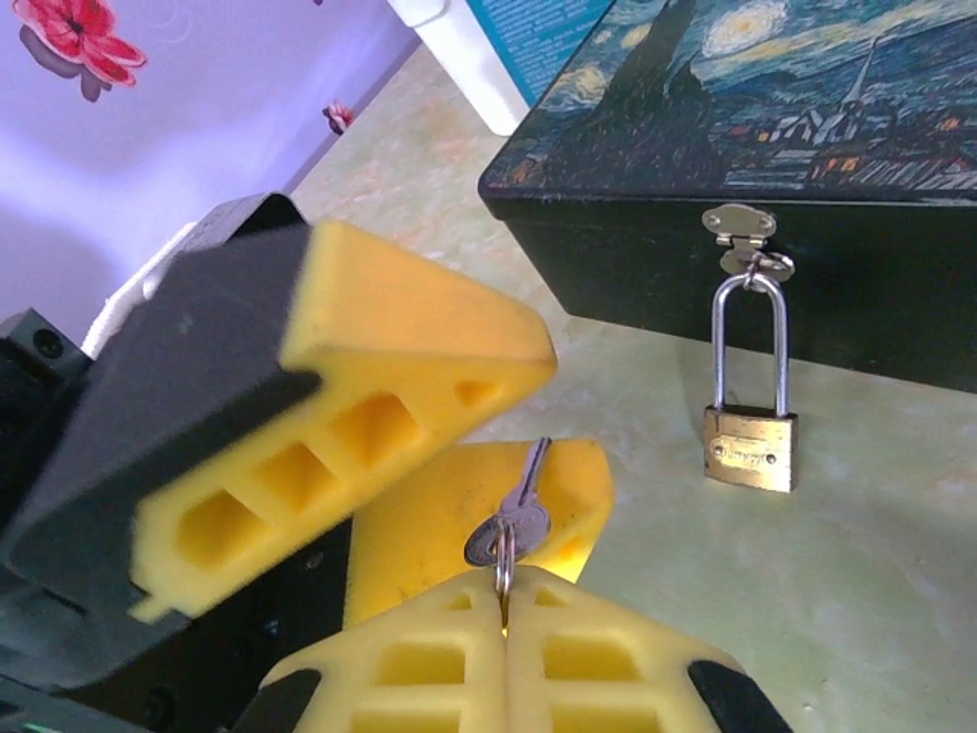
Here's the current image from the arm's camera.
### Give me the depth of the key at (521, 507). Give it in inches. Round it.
4 inches

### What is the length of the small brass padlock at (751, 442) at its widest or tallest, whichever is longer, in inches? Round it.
3 inches

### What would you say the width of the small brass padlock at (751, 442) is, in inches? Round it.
1 inch

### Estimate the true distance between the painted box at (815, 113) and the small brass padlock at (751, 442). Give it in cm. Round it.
10 centimetres

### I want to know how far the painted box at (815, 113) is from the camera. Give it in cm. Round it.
18 centimetres

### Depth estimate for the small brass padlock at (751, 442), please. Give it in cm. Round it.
20 centimetres

